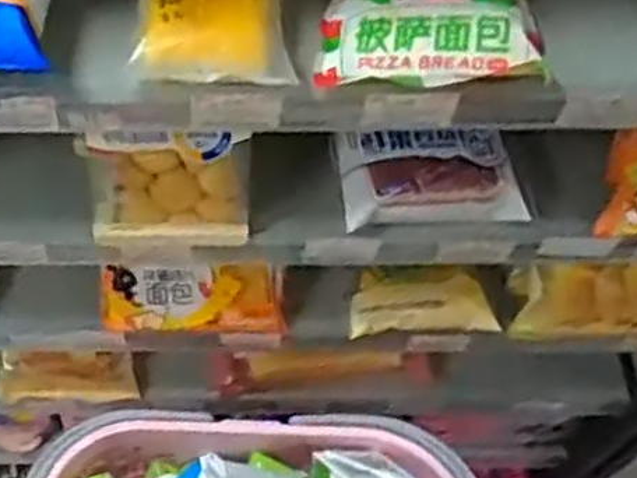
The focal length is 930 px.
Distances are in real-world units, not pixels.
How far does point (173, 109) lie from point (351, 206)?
0.193 metres

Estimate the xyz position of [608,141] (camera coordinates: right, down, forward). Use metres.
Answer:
(0.220, -0.075, 0.773)

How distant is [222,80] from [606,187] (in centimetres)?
35.9

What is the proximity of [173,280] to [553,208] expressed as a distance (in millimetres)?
328

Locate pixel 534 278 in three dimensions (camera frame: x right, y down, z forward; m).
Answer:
(0.192, 0.037, 0.895)

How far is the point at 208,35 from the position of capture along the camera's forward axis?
564 millimetres

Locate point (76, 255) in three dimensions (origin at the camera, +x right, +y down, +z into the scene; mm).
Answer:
(-188, 12, 708)

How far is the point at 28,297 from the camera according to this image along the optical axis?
0.854 metres

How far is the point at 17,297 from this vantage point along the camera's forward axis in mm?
855

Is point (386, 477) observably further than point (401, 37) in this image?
Yes

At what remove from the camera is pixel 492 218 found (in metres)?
0.745

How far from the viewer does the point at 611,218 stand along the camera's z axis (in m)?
0.746

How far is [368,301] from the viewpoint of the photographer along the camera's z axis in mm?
865

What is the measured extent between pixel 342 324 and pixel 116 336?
21.1 centimetres

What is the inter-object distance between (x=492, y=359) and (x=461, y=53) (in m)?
0.576

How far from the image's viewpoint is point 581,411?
3.573 feet

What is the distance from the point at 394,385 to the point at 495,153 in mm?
377

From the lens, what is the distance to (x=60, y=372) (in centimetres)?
99.1

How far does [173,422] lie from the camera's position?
2.889 feet
